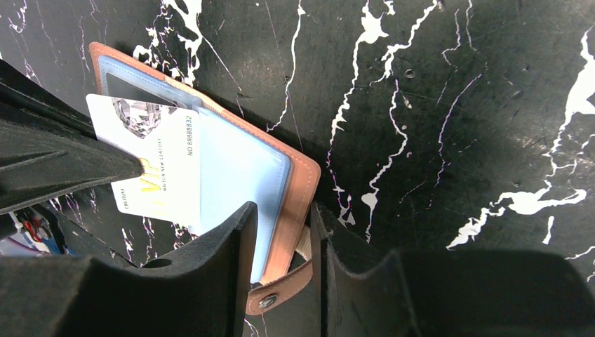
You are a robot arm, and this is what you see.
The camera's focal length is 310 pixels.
Q1. Which is more close to camera, the spot at (412, 72) or the white card near (158, 168)?
A1. The spot at (412, 72).

Q2. Note to self: check how much farther the spot at (280, 47) is from the camera than the spot at (455, 38). Use cm.
A2. 3.1 centimeters.

Q3. How much further from the lens than the spot at (448, 74) is the spot at (276, 86) in cm?
A3. 3.5 centimeters.

Q4. camera to the spot at (232, 65) distance pls
Use cm.
A4. 14.3 centimeters.

Q5. How far do you reckon the spot at (455, 38) is from the white card near (158, 168) in cm?
A5. 15.6 centimeters.

Q6. I'd like the distance from the camera to the spot at (375, 220). Use cm.
A6. 13.8 centimeters.

Q7. Measure the straight-line distance from the spot at (232, 65) to the spot at (412, 72). Use cm.
A7. 8.1 centimeters.

